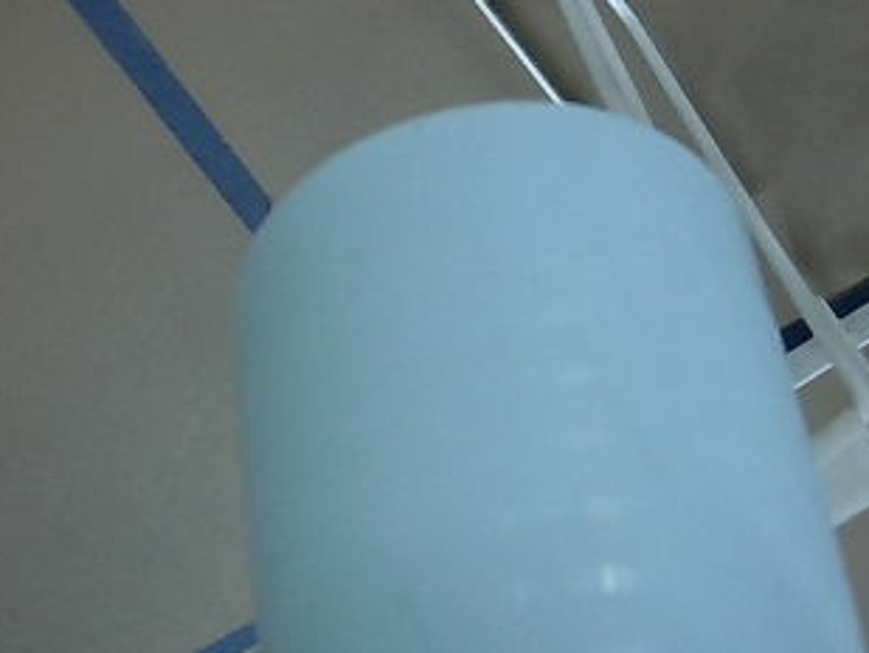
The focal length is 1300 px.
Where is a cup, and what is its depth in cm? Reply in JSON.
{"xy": [538, 420], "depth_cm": 13.4}
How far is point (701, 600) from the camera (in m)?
0.13
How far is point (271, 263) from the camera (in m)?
0.16
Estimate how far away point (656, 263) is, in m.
0.15
